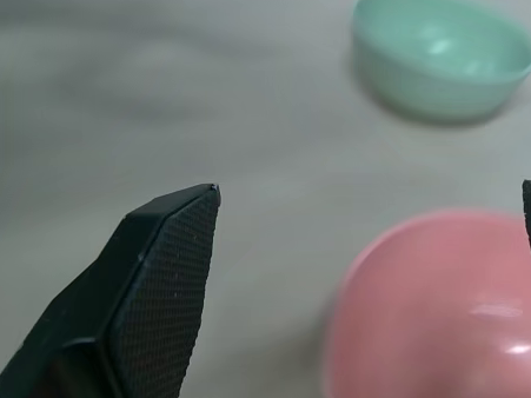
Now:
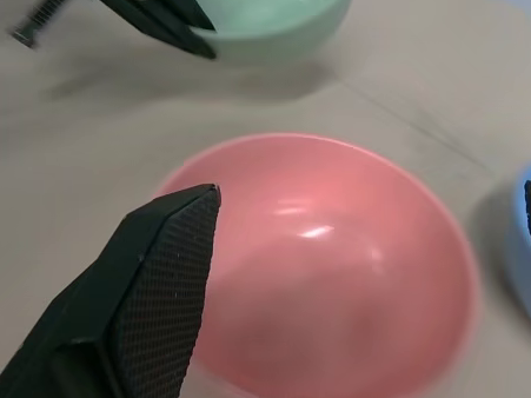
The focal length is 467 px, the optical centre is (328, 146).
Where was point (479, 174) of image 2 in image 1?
out of view
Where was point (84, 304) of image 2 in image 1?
on the gripper
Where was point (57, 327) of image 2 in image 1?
on the gripper
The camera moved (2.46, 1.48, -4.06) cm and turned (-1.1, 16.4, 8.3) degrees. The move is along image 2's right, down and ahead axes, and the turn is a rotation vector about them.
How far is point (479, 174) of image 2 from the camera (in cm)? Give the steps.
Same point in image 1: out of view, so can't triangulate
Depth ≈ 33.5 cm
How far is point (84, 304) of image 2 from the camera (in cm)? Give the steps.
Same point in image 1: it moves with the camera, so can't triangulate
Depth ≈ 6.0 cm
